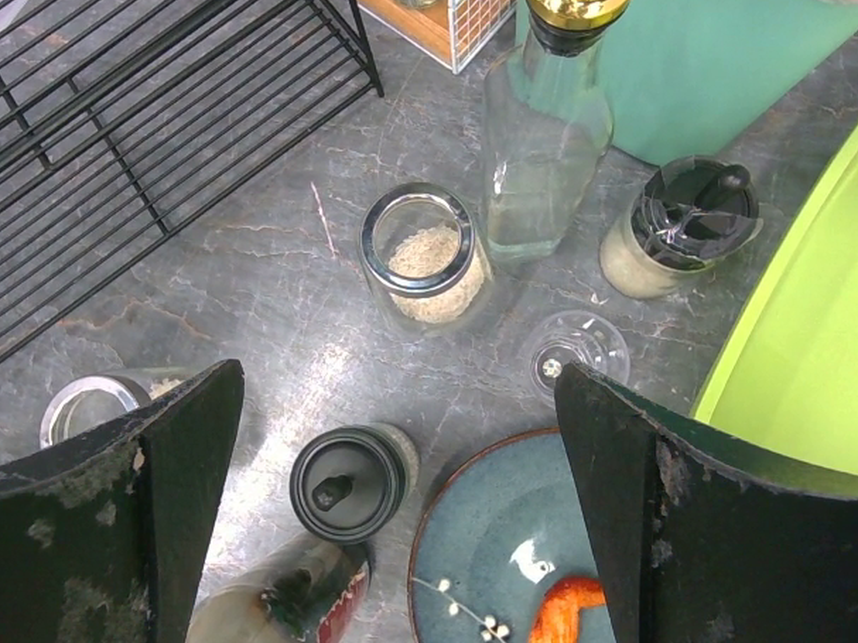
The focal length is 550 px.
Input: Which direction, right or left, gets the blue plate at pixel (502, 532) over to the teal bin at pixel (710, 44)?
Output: right
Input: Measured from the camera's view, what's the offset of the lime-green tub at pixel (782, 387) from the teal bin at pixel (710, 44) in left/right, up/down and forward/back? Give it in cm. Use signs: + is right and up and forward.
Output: 11.1, -18.8, 10.8
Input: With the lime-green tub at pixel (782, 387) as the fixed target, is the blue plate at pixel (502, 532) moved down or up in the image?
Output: up
